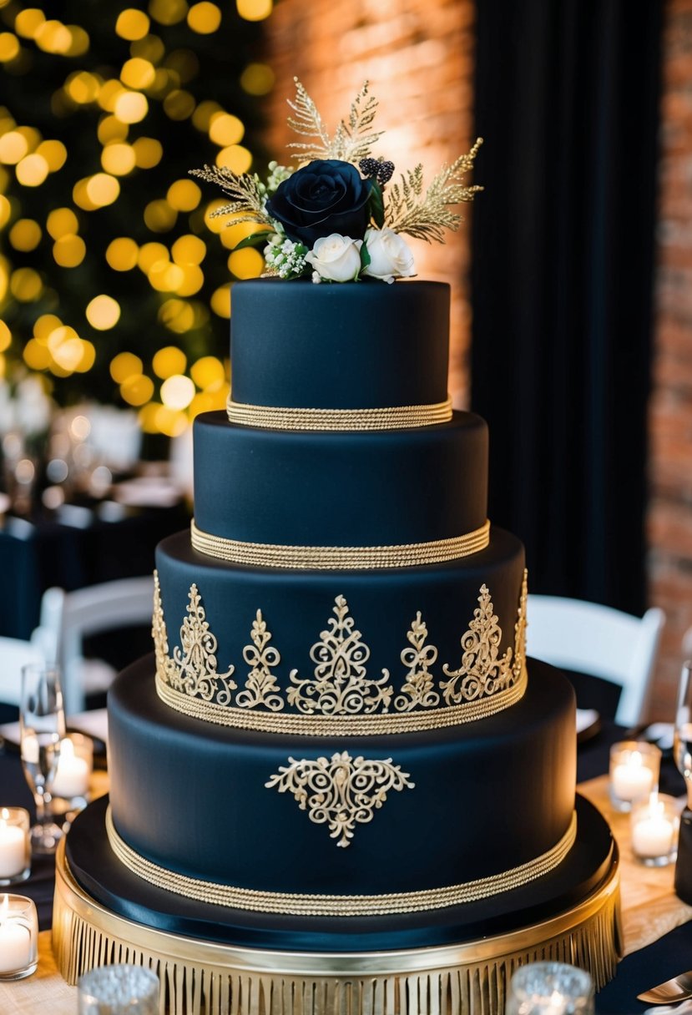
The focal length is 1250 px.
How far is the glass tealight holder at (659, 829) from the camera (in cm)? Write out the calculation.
Endpoints: (656, 792), (656, 866)
Actual span ≈ 12.9 cm
Span in pixels = 866 − 792 = 74 px
Depth = focal length × actual span / span in pixels = 1250 × 12.9 / 74 = 217.9 cm
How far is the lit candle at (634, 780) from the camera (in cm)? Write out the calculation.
Endpoints: (631, 749), (631, 805)
Actual span ≈ 10.3 cm
Span in pixels = 805 − 749 = 56 px
Depth = focal length × actual span / span in pixels = 1250 × 10.3 / 56 = 229.9 cm
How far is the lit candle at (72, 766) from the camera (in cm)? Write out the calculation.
Endpoints: (81, 734), (67, 799)
Actual span ≈ 12.5 cm
Span in pixels = √((81 − 67)² + (799 − 734)²) = 66 px
Depth = focal length × actual span / span in pixels = 1250 × 12.5 / 66 = 236.7 cm
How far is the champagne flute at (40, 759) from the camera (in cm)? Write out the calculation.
Endpoints: (43, 664), (43, 854)
Actual span ≈ 33.6 cm
Span in pixels = 854 − 664 = 190 px
Depth = focal length × actual span / span in pixels = 1250 × 33.6 / 190 = 221.1 cm
